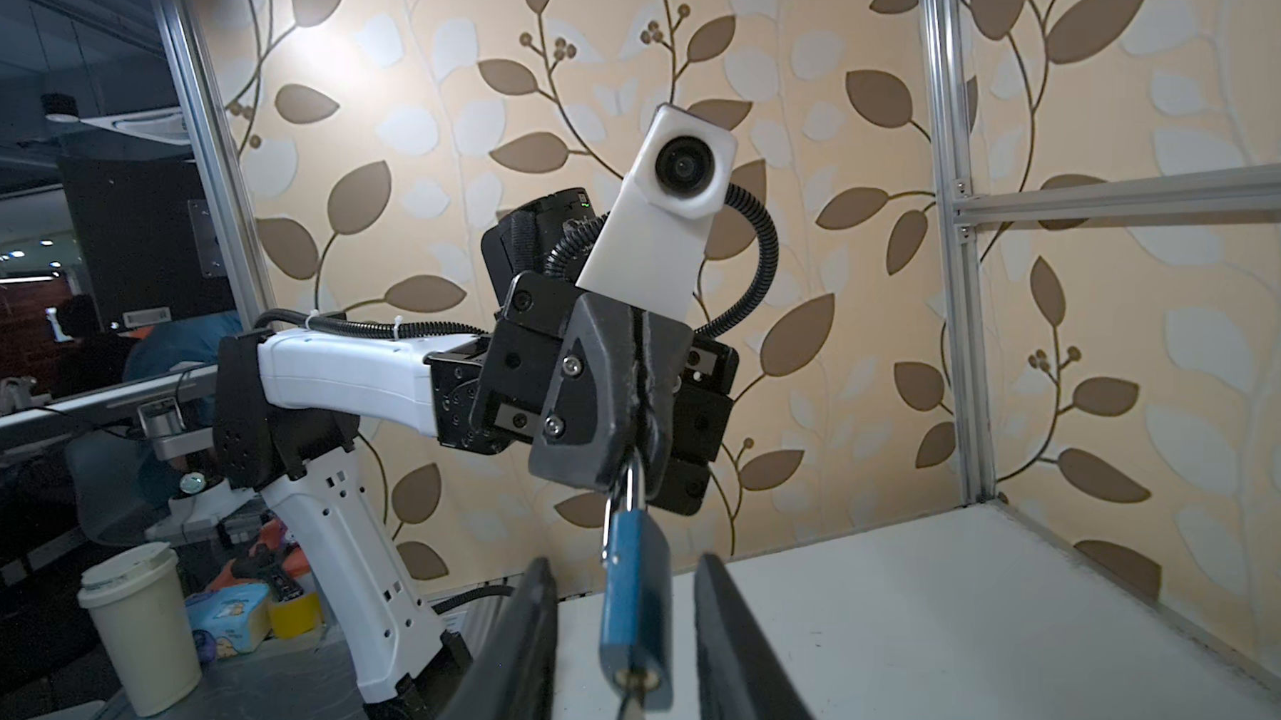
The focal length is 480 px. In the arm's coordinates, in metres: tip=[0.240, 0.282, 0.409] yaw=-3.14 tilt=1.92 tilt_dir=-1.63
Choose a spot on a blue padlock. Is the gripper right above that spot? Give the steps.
Blue padlock: pixel (635, 618)
Where the gripper would land: (622, 580)
Offset right in the picture ≈ 0.003 m
Offset up in the picture ≈ -0.010 m
Picture right, in the arm's axes = (cos(yaw), sin(yaw)) = (cos(-3.14), sin(-3.14)) = (-1.000, -0.002)
Picture up, in the arm's axes = (-sin(yaw), cos(yaw)) = (0.002, -1.000)
Move = offset right × picture right + offset up × picture up = 0.003 × (-1.000, -0.002) + (-0.010) × (0.002, -1.000) = (-0.003, 0.010) m
New position = tip + move = (0.240, 0.282) + (-0.003, 0.010) = (0.237, 0.292) m
Distance to move = √((-0.003)² + 0.010²) = 0.010 m
Lined up (within 0.02 m)? 0.010 < 0.02, so yes
